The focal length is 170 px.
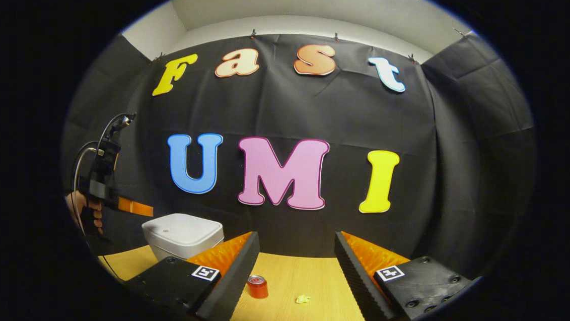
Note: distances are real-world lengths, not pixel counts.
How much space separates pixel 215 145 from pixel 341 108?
58.0 cm

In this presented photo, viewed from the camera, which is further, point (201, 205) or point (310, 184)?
point (201, 205)

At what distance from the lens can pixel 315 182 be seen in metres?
0.630

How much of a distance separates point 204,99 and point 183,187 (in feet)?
1.656

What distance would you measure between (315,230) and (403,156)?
1.815 ft

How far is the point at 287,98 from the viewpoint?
0.645 meters

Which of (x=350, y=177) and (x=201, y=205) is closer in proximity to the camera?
(x=350, y=177)

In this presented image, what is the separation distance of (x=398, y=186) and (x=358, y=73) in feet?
2.101

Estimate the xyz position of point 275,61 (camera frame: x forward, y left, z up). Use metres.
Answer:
(0.653, 0.056, 0.554)

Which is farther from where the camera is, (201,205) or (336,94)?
(201,205)

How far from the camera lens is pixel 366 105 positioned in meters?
0.611

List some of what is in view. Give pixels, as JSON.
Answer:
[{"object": "can", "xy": [258, 286]}]

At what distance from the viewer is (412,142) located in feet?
1.912

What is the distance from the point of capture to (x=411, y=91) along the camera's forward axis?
0.580 m

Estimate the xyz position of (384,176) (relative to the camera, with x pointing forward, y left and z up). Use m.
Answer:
(0.599, -0.434, -0.078)

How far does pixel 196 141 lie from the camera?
672 millimetres

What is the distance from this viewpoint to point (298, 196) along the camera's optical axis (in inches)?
25.24

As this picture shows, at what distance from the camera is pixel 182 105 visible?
652 millimetres
